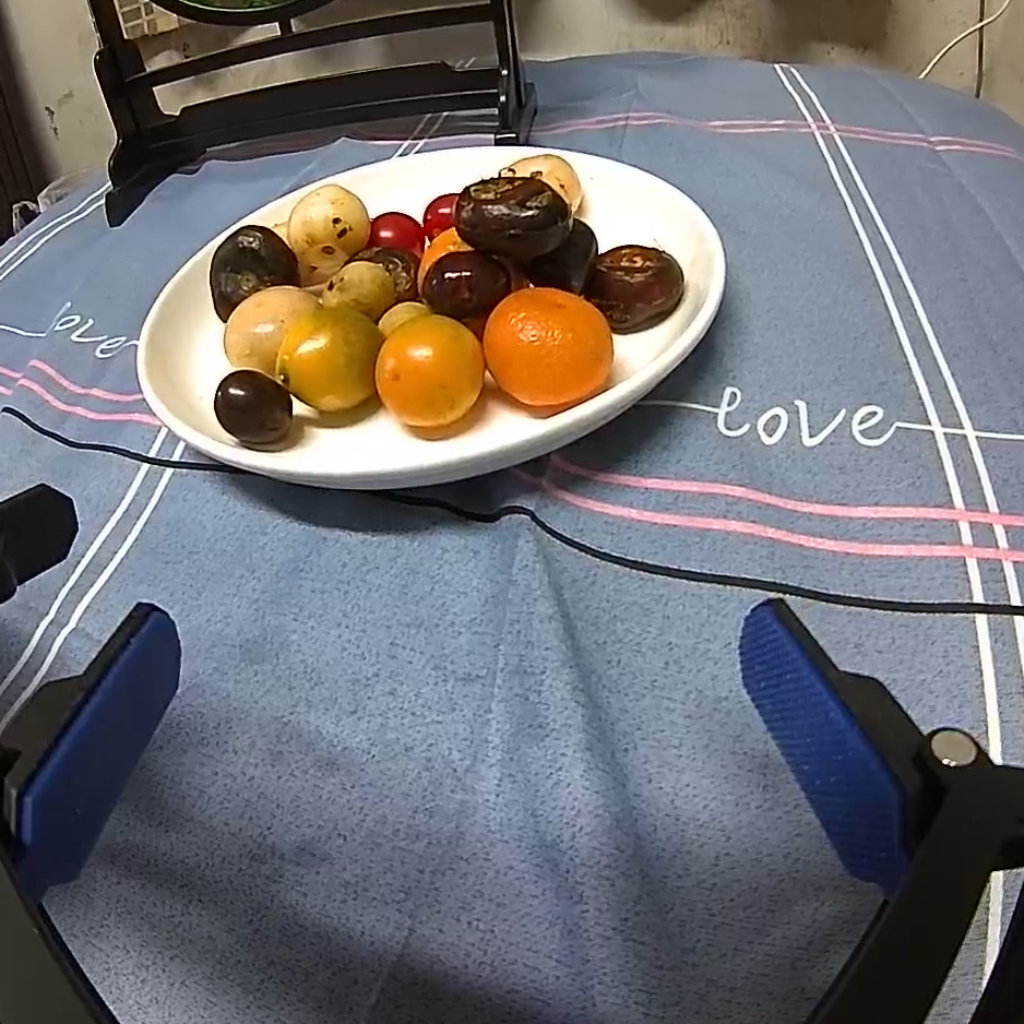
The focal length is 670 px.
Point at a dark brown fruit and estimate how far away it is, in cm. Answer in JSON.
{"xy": [633, 286], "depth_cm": 25.3}
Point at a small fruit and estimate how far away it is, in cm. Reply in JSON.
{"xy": [432, 366], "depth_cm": 22.0}
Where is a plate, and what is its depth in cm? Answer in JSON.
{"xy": [633, 207], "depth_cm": 31.5}
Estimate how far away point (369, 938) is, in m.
0.119
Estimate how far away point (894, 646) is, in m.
0.148
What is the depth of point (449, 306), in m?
0.235
